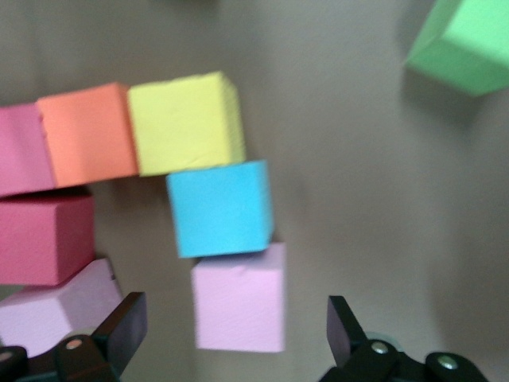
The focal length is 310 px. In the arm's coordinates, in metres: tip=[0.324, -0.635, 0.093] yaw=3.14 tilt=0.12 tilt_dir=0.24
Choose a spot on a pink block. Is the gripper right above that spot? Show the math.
Pink block: at (237, 288)
Spot straight below the gripper: (247, 283)
Offset right in the image ≈ -0.007 m
Offset up in the image ≈ -0.004 m
Image right, in the arm's axes = (cos(yaw), sin(yaw)) = (cos(3.14), sin(3.14)) = (-1.000, 0.002)
Image up, in the arm's axes = (-sin(yaw), cos(yaw)) = (-0.002, -1.000)
Move = offset right * image right + offset up * image up = -0.007 * (-1.000, 0.002) + (-0.004) * (-0.002, -1.000) = (0.007, 0.004) m
Goal = tip + move = (0.324, -0.635) + (0.007, 0.004) = (0.331, -0.631) m
Length of the move = sqrt(0.007^2 + 0.004^2) = 0.008 m
Lined up (within 0.02 m)? 0.008 < 0.02, so yes
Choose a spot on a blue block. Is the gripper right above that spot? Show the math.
Blue block: at (221, 204)
Spot straight below the gripper: (247, 283)
Offset right in the image ≈ -0.017 m
Offset up in the image ≈ 0.051 m
Image right, in the arm's axes = (cos(yaw), sin(yaw)) = (cos(3.14), sin(3.14)) = (-1.000, 0.002)
Image up, in the arm's axes = (-sin(yaw), cos(yaw)) = (-0.002, -1.000)
Move = offset right * image right + offset up * image up = -0.017 * (-1.000, 0.002) + 0.051 * (-0.002, -1.000) = (0.017, -0.051) m
Goal = tip + move = (0.324, -0.635) + (0.017, -0.051) = (0.341, -0.686) m
Length of the move = sqrt(0.017^2 + (-0.051)^2) = 0.054 m
Lined up (within 0.02 m)? 0.054 >= 0.02, so no
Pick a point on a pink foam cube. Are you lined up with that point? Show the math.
Pink foam cube: at (25, 163)
Spot straight below the gripper: (247, 283)
Offset right in the image ≈ -0.157 m
Offset up in the image ≈ 0.081 m
Image right, in the arm's axes = (cos(yaw), sin(yaw)) = (cos(3.14), sin(3.14)) = (-1.000, 0.002)
Image up, in the arm's axes = (-sin(yaw), cos(yaw)) = (-0.002, -1.000)
Move = offset right * image right + offset up * image up = -0.157 * (-1.000, 0.002) + 0.081 * (-0.002, -1.000) = (0.157, -0.081) m
Goal = tip + move = (0.324, -0.635) + (0.157, -0.081) = (0.481, -0.716) m
Length of the move = sqrt(0.157^2 + (-0.081)^2) = 0.177 m
Lined up (within 0.02 m)? 0.177 >= 0.02, so no
